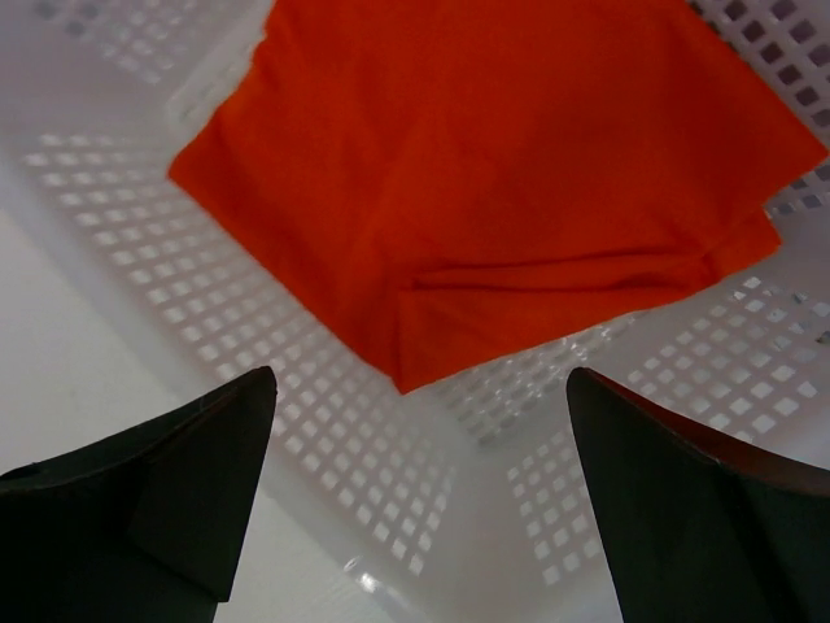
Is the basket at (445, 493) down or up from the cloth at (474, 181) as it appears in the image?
down
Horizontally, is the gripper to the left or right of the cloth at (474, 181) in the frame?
left
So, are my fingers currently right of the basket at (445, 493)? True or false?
False
